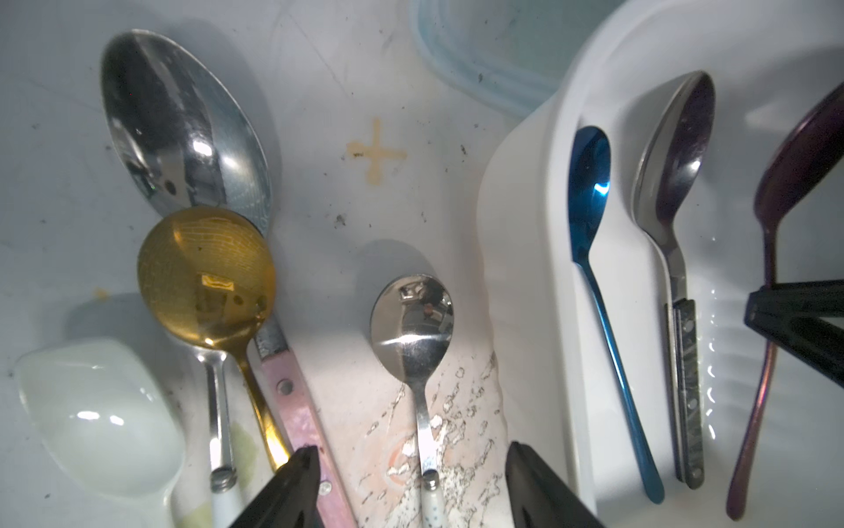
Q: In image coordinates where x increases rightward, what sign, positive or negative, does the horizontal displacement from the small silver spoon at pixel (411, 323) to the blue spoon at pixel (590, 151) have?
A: positive
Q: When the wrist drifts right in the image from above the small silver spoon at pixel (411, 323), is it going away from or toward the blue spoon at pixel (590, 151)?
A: toward
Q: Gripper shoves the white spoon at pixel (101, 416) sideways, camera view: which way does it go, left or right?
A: left
